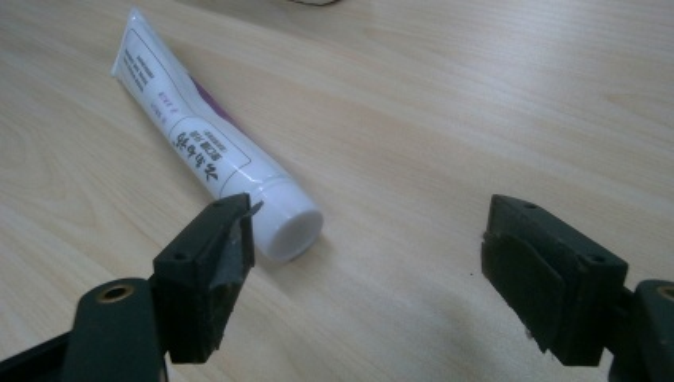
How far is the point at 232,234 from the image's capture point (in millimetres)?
79

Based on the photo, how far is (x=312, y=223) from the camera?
0.134 meters

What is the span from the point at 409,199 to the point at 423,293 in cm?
4.2

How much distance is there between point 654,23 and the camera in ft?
0.661

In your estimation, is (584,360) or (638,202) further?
(638,202)

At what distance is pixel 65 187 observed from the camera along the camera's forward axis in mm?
182

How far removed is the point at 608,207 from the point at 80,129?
0.278 meters

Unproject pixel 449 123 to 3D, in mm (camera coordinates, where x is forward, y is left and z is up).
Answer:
(177, -58, 34)

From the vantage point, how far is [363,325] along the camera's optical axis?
12.5 cm

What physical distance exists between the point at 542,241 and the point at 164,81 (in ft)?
0.580

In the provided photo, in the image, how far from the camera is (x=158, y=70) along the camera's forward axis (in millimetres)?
179

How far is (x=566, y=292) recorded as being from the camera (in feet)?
0.217

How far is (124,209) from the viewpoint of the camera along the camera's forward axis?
169 millimetres

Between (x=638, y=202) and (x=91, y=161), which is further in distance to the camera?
(x=91, y=161)

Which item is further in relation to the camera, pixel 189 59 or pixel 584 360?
pixel 189 59

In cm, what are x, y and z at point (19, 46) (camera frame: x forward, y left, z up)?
(27.6, 25.4, 11.5)

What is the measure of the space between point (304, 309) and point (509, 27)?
0.209m
